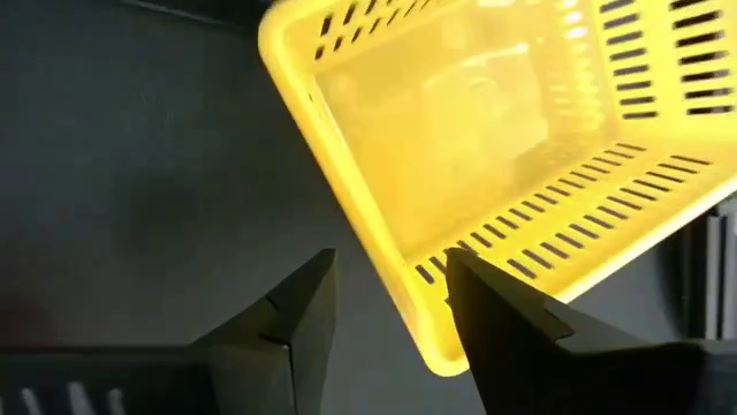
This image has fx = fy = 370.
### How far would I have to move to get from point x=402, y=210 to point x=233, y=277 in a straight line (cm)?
7.7cm

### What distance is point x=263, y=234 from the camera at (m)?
0.157m

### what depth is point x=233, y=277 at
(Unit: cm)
15.7cm

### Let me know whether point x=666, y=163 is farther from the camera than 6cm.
yes

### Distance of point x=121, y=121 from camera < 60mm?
no

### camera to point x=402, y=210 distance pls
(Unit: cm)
16.5cm

